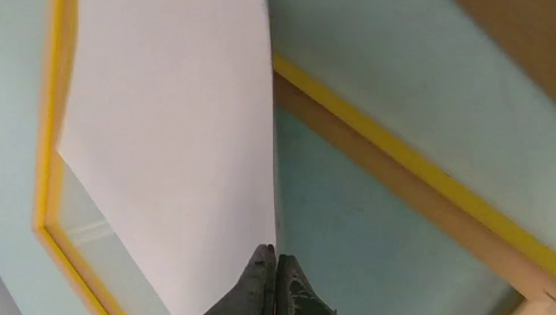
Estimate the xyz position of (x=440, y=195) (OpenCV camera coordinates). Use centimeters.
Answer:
(7.2, 1.7, 21.8)

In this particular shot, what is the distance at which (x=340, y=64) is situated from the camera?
261 mm

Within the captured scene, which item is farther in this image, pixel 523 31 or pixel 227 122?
pixel 227 122

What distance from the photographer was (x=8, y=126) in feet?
1.949

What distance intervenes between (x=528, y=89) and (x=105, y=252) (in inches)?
16.34

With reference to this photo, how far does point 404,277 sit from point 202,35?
0.195m

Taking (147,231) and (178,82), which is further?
(147,231)

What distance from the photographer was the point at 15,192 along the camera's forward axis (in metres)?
0.626

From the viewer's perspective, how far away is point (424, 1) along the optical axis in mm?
225

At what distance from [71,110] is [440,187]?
1.179 ft

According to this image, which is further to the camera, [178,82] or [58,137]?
[58,137]

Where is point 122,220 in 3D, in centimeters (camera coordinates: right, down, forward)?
(-13.9, 5.7, 43.8)

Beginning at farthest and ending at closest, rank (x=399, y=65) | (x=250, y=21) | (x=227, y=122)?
1. (x=227, y=122)
2. (x=250, y=21)
3. (x=399, y=65)

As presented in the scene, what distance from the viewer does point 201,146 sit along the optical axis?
13.71 inches

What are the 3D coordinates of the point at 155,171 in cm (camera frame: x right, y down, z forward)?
(-9.7, 1.2, 39.1)

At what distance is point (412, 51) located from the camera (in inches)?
9.18

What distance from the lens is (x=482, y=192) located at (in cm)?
22.0

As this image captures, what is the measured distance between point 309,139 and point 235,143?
0.061 m

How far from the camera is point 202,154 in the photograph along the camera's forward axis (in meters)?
0.348

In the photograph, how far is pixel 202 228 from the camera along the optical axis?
36.5 cm

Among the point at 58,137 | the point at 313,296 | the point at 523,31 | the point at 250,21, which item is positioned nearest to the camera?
the point at 313,296

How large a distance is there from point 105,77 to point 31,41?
154mm

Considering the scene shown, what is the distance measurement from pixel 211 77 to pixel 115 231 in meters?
0.201
